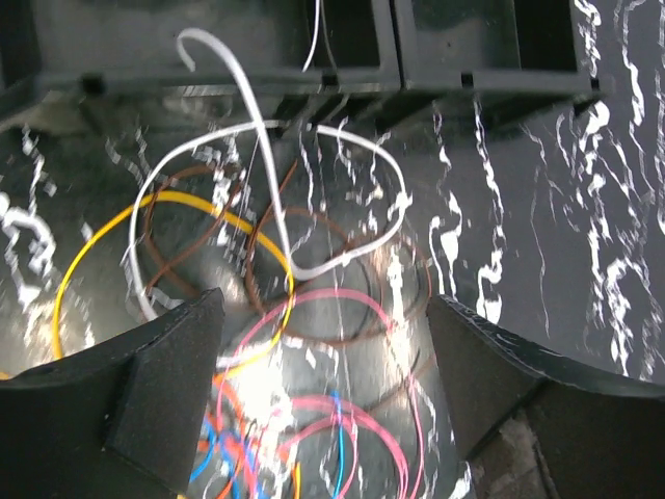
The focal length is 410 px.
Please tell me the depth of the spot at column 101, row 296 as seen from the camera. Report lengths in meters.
0.208
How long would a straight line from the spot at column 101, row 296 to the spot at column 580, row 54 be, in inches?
13.0
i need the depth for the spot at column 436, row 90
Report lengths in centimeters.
19.0
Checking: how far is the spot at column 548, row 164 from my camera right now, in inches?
12.5
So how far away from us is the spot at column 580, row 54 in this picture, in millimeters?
268
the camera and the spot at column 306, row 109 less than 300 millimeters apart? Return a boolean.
true
